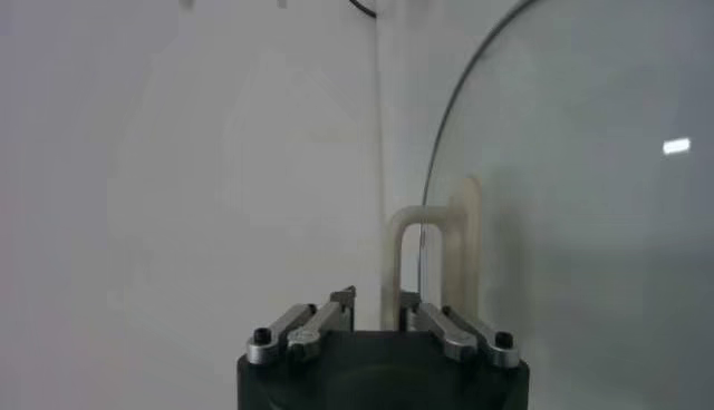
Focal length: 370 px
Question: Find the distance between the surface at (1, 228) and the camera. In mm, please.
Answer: about 467 mm

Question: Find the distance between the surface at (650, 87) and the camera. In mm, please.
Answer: about 123 mm

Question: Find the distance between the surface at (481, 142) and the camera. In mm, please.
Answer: about 235 mm

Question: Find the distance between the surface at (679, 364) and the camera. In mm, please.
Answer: about 118 mm

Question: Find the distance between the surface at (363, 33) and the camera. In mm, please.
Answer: about 539 mm

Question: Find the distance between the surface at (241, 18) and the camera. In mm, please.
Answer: about 524 mm

